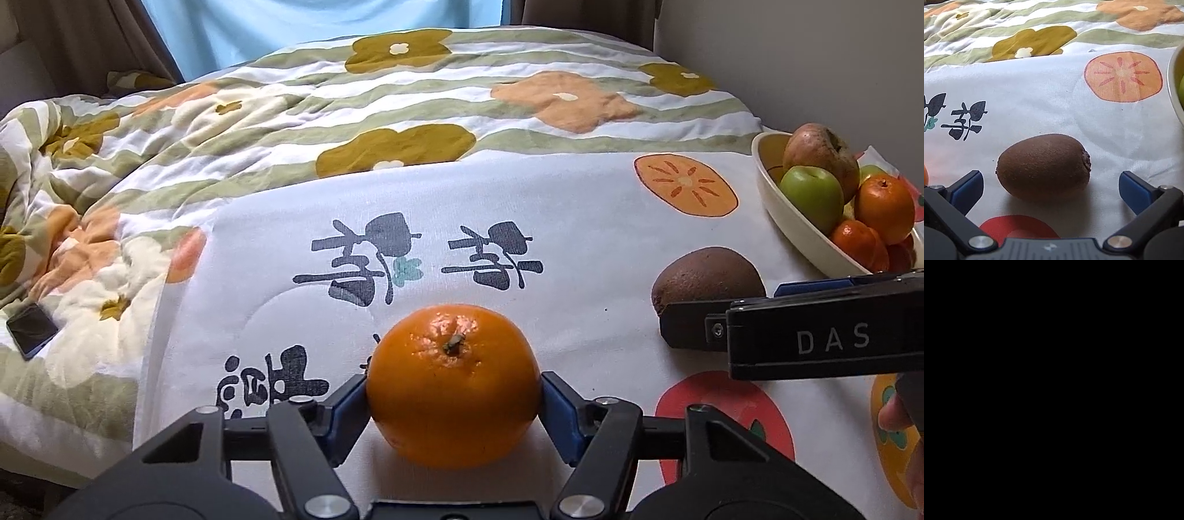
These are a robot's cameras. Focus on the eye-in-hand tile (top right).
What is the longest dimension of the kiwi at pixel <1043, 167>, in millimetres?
about 65 millimetres
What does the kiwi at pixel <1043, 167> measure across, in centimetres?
about 4.5 centimetres
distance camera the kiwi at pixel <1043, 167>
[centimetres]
about 15.0 centimetres
